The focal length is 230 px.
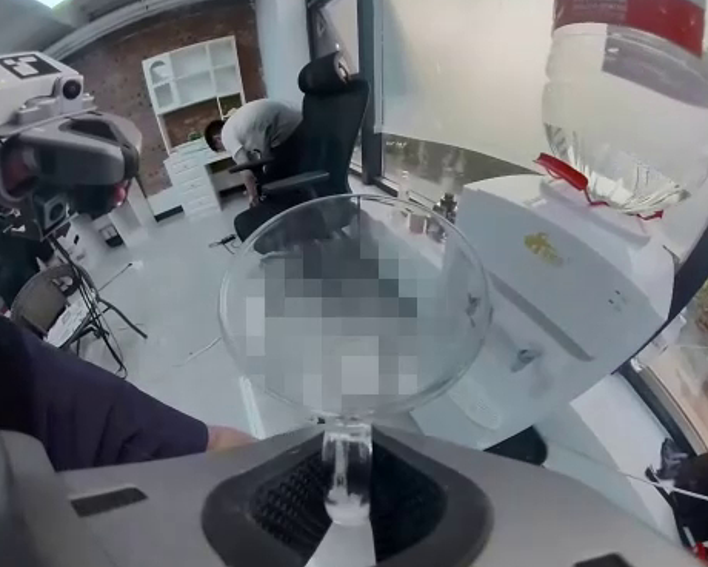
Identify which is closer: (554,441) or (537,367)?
(537,367)

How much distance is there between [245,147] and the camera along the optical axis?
1.275 meters

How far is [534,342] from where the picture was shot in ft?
0.915

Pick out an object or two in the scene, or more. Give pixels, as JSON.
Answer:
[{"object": "clear cup", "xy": [351, 304]}]

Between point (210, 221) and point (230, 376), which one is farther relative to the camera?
point (210, 221)

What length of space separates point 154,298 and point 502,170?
90.00 inches

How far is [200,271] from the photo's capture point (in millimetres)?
1636

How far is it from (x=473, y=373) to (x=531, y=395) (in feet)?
0.500

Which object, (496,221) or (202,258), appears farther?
(202,258)

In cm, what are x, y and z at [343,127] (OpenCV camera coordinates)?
(-4.5, -67.0, 91.2)

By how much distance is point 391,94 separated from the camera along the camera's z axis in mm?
1214

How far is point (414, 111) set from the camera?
1.128 metres

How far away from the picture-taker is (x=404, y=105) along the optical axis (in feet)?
3.850

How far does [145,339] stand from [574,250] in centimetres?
188.6

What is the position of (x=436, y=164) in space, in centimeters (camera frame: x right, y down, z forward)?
(43.9, -65.5, 116.8)

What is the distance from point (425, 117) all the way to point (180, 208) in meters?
3.104

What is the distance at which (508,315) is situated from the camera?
318 millimetres

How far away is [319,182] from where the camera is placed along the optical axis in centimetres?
82.8
